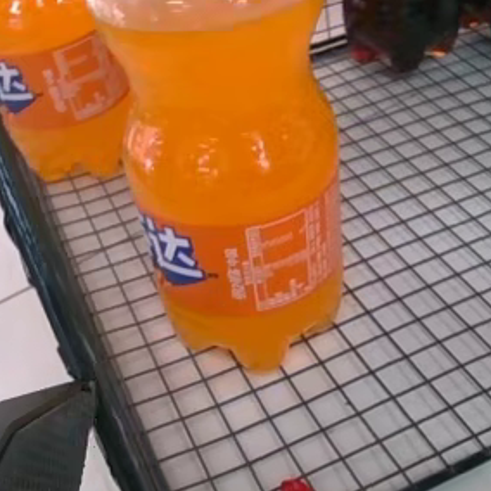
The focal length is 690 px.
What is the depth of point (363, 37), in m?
0.34
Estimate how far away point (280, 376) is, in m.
0.23
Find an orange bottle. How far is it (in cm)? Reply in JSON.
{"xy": [227, 163], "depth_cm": 17.6}
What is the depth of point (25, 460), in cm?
7.8
